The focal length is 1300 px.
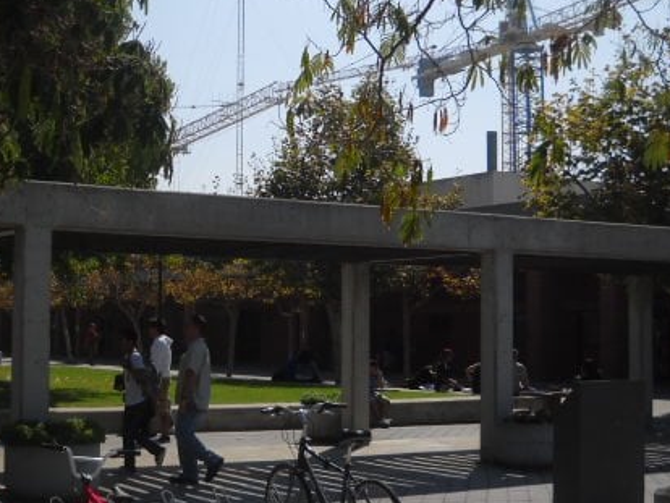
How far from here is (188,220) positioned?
1501 cm

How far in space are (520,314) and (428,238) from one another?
1187 inches

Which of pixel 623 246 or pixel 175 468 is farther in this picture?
pixel 623 246

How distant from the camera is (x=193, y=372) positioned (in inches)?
544

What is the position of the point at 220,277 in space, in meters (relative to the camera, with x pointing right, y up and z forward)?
(-3.80, -0.86, 43.21)

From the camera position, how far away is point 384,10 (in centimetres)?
884

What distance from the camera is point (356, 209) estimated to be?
639 inches

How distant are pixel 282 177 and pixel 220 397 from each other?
8332 millimetres

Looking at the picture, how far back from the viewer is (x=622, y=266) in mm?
20748

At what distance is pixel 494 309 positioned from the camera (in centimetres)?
1777

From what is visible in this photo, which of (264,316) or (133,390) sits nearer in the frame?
(133,390)

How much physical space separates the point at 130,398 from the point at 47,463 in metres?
2.71

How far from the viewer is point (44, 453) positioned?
13059mm

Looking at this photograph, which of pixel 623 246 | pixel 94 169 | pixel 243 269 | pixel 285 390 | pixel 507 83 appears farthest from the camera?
pixel 243 269

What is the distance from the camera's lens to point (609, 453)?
11.7m

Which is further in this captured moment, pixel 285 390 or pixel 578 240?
pixel 285 390

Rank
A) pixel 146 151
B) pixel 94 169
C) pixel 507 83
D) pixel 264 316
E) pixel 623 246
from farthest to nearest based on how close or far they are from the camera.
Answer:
pixel 264 316, pixel 94 169, pixel 623 246, pixel 146 151, pixel 507 83

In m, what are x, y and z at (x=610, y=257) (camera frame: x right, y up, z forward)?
(3.92, -0.09, 18.70)

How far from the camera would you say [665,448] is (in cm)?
1961

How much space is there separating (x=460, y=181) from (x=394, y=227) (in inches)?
1345

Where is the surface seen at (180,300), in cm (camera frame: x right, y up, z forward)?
(-547, -172, 4581)

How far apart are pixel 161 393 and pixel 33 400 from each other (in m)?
3.15

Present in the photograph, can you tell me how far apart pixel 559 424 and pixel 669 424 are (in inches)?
533
